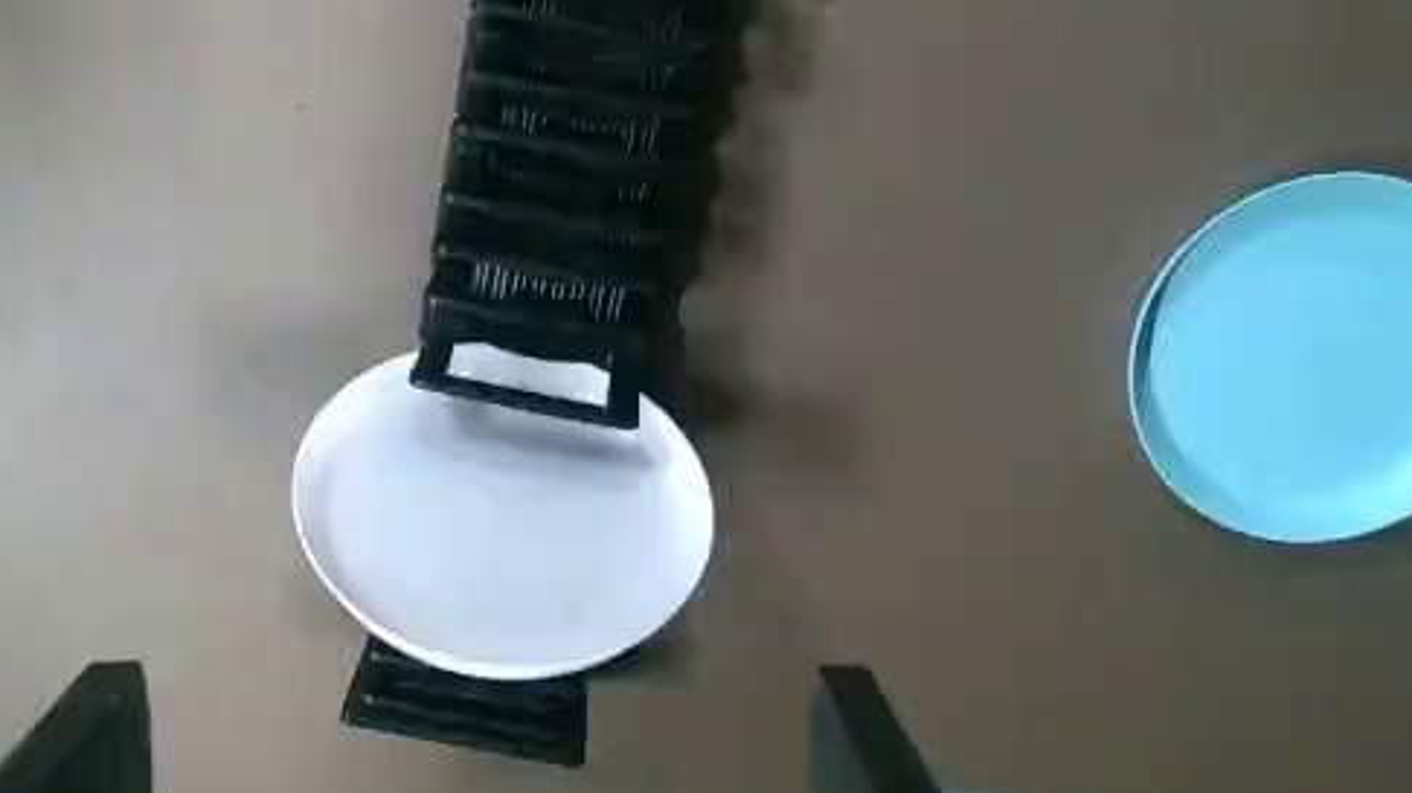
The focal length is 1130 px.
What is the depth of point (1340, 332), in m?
0.554
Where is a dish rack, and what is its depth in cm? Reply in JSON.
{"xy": [608, 7], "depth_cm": 51.4}
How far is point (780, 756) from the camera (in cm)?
62.6
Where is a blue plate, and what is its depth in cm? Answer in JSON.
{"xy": [1305, 335], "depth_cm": 55.6}
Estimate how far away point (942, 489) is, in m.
0.588
